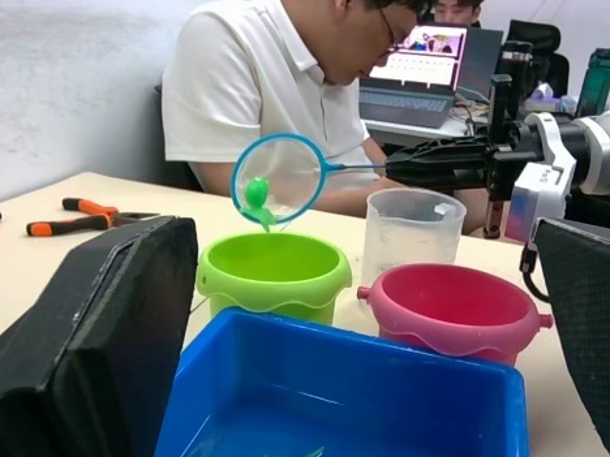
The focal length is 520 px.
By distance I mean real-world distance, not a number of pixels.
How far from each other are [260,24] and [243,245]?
568 millimetres

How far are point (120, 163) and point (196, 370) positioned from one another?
0.713m

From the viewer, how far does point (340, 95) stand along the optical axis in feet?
3.306

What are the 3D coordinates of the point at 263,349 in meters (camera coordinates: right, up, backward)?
(-0.028, -0.081, -0.336)

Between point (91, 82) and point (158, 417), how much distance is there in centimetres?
86.4

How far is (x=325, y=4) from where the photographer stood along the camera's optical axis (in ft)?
2.927

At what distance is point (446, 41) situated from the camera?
4.883 feet

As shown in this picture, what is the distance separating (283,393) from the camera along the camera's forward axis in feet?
1.115

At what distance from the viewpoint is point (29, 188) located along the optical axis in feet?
2.493

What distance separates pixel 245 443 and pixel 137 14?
2.686 feet

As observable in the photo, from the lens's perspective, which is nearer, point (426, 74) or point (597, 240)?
point (597, 240)

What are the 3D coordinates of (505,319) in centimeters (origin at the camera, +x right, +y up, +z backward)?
(14.1, -6.5, -35.2)

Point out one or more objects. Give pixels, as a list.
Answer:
- clear cup (413, 232)

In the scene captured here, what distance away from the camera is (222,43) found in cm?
82.9

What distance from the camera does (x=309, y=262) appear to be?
42.5 cm

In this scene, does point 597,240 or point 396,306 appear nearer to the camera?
point 597,240

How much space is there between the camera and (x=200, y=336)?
309 millimetres

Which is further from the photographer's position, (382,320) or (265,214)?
(265,214)
